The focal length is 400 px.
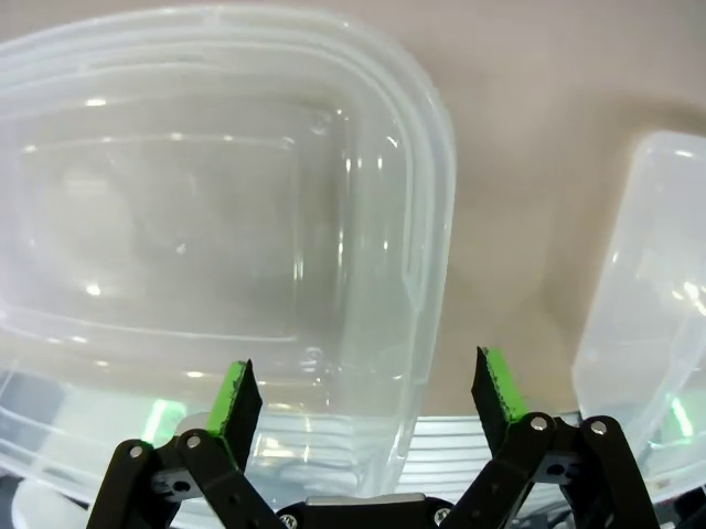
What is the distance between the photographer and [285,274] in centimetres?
19.8

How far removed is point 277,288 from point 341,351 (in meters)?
0.052

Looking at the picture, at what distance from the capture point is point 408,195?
6.94 inches

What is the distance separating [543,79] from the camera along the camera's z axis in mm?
147

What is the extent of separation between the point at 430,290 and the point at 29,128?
23.9 centimetres

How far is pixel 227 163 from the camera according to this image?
0.558 ft

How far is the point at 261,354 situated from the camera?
22.4cm

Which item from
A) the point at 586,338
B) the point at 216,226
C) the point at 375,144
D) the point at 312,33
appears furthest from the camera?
the point at 586,338

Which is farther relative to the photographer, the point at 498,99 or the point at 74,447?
the point at 74,447

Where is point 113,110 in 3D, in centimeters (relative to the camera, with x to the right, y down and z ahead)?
(-11.5, -7.8, 15.6)

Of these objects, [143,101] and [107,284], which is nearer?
[143,101]

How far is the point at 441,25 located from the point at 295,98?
0.069 m

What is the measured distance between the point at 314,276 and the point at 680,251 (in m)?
0.218

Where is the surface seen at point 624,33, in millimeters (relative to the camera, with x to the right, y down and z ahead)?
(126, -112, 130)

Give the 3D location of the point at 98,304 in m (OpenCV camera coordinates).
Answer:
(-0.157, 0.019, 0.211)

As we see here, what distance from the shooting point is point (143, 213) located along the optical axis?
0.597ft

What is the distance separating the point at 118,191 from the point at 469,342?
0.675 ft

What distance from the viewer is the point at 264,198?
178mm

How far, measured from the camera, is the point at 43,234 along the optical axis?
0.617ft

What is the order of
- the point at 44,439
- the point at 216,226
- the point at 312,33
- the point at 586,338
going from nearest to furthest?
1. the point at 312,33
2. the point at 216,226
3. the point at 586,338
4. the point at 44,439

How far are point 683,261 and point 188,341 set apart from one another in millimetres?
308

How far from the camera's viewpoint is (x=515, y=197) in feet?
0.574

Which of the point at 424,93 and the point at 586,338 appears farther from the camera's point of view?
the point at 586,338
